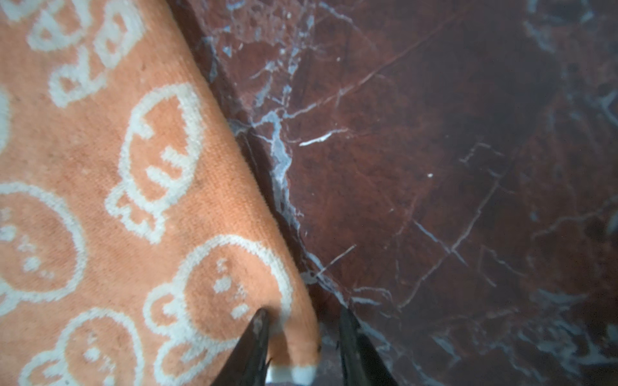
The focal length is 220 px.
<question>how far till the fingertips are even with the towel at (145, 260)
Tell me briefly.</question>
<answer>Looks like 0.3 inches.</answer>
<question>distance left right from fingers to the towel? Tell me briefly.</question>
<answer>Looks like 2.5 inches left.</answer>
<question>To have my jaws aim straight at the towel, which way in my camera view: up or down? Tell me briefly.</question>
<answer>Up, in the camera frame.</answer>
